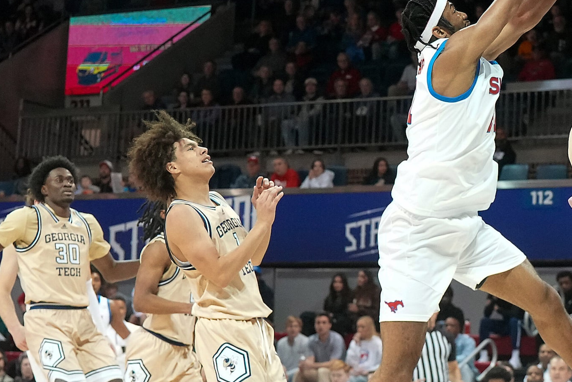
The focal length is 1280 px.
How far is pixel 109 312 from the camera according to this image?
41.7 feet

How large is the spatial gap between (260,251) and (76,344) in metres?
2.79

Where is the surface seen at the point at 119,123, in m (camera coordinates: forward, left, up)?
(20.54, 2.63, 1.06)

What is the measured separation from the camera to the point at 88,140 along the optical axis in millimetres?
20832

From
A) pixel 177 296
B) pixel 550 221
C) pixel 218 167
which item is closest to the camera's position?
pixel 177 296

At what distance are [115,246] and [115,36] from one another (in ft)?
24.3

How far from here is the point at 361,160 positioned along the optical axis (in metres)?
18.3

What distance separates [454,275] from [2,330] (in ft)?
40.0

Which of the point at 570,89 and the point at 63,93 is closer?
the point at 570,89

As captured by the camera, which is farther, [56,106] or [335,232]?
[56,106]

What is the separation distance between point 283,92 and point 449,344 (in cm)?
676

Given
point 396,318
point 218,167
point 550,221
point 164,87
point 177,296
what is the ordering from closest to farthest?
point 396,318
point 177,296
point 550,221
point 218,167
point 164,87

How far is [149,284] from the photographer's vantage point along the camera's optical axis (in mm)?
6827

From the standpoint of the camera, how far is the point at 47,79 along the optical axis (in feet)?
79.0

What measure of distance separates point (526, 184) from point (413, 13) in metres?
9.92

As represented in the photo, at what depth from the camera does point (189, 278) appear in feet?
20.5

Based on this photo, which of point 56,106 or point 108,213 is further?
point 56,106

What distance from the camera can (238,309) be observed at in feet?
19.7

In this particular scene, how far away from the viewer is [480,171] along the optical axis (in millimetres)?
5761

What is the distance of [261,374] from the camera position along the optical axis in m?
5.89

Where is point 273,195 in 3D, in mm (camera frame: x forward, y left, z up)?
(5711, 57, -22)

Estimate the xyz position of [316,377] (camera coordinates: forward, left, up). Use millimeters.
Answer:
(14322, -338, -2099)

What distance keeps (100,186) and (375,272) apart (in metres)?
4.64
